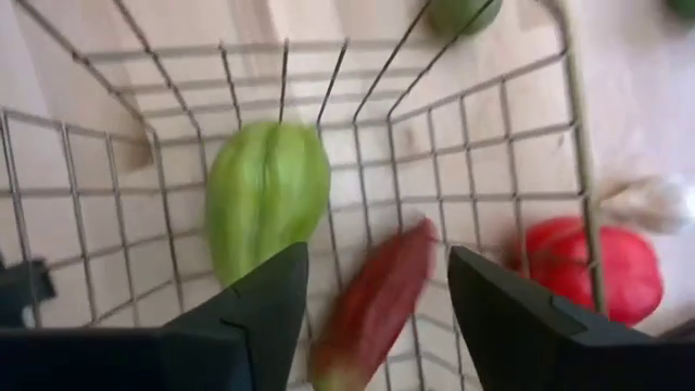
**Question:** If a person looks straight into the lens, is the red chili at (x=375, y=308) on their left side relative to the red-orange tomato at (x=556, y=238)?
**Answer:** no

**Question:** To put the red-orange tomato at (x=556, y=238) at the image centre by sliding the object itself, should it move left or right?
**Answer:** left

